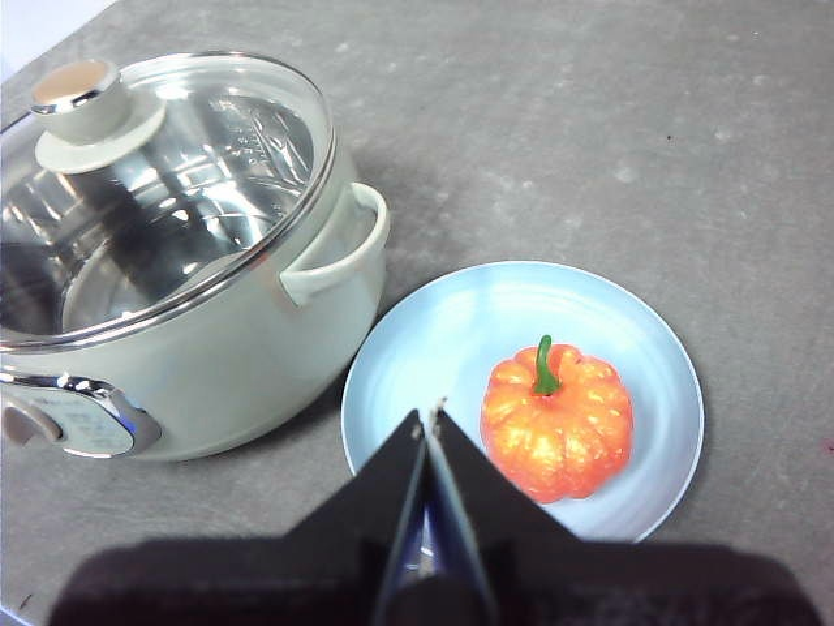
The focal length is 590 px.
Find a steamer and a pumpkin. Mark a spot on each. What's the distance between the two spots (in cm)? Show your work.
Steamer: at (235, 325), depth ≈ 28.1 cm
Pumpkin: at (558, 424), depth ≈ 28.4 cm
Gap across the image ≈ 16.2 cm
Depth gap = 28.4 − 28.1 = 0.3 cm
Total distance = √(gap across the image² + depth gap²) = √(16.2² + 0.3²) = 16.2 cm
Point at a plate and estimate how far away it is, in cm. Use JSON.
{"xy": [429, 325], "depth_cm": 39.3}
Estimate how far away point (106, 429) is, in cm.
29.3
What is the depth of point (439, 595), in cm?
7.4
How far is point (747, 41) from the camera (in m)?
0.54
